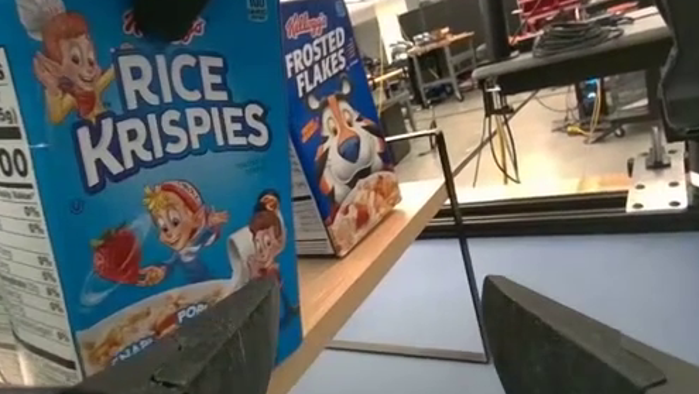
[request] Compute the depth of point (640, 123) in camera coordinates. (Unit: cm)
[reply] I'd estimate 331.0 cm.
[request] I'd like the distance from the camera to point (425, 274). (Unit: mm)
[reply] Estimated at 495 mm.
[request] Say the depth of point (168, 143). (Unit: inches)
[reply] Estimated at 4.4 in.
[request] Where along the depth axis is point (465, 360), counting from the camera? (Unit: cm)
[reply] Point (465, 360) sits about 34.6 cm away.
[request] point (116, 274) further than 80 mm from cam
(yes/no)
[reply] yes
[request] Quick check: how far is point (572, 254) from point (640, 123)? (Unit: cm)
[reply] Roughly 346.2 cm in a straight line.
